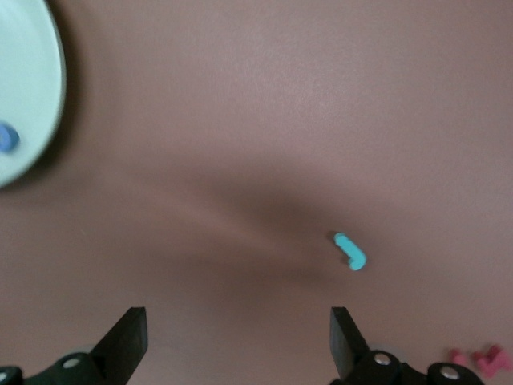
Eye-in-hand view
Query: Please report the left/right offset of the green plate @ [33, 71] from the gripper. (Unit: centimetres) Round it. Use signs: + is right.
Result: -16
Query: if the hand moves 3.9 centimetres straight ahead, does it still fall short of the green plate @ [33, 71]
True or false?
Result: True
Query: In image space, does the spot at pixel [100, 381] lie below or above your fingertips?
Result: Below
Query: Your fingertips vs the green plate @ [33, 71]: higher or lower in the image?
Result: Lower
